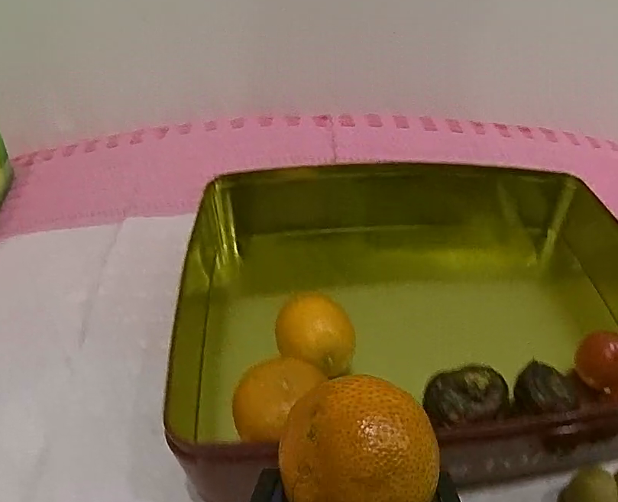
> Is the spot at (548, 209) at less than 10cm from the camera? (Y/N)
N
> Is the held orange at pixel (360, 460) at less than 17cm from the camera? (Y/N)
Y
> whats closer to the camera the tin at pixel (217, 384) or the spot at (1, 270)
the tin at pixel (217, 384)
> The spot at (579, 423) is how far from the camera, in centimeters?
13.9cm
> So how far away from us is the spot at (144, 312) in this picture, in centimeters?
25.4cm
